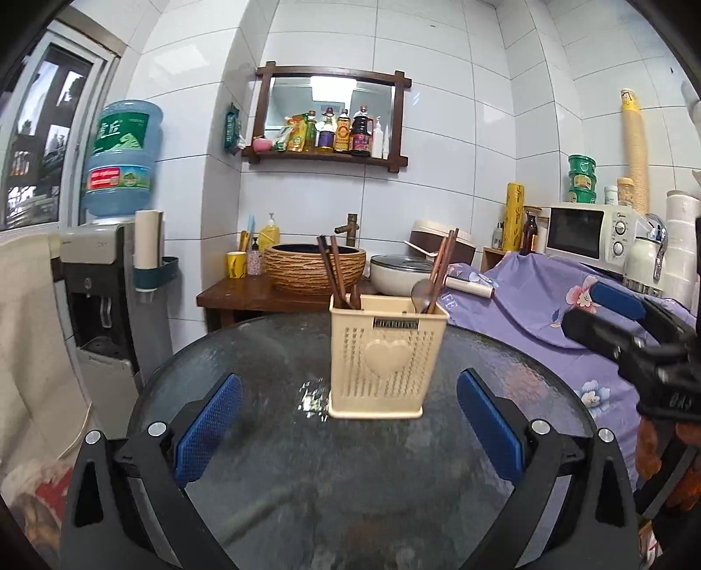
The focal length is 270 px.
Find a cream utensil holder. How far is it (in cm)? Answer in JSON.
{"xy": [385, 347], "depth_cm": 31.1}
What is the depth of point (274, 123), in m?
1.090
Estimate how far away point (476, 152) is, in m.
1.203
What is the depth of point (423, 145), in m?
1.177
